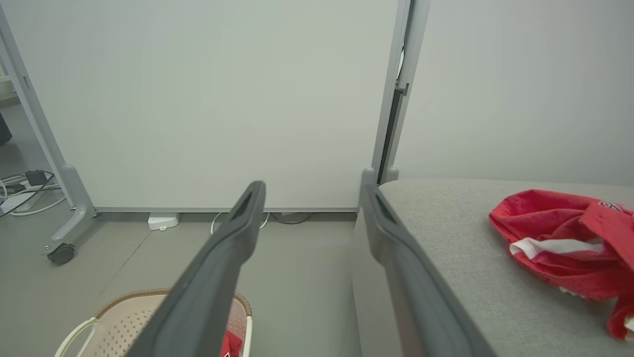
- The point at 165,181 — depth?
[A] 755 millimetres [B] 1542 millimetres
- A
- I want to know how far the point at 501,317 is from the camera.
[A] 108 millimetres [B] 237 millimetres
- B
- How far away from the viewer does the point at 511,90 sit?
[A] 343 millimetres [B] 663 millimetres
- B
- what's the real distance the point at 101,103 to the point at 165,181
[A] 266 millimetres [B] 61 millimetres [C] 128 millimetres
- A
- I want to know how far the point at 132,145 is from the camera.
[A] 373 millimetres [B] 691 millimetres
- B
- Give me the range from the camera to the point at 363,41.
[A] 234 millimetres [B] 592 millimetres [C] 372 millimetres [D] 147 millimetres
- B
- I want to know how far the point at 46,140 is from the camera.
[A] 1120 millimetres [B] 3180 millimetres [C] 665 millimetres [D] 1887 millimetres
- C
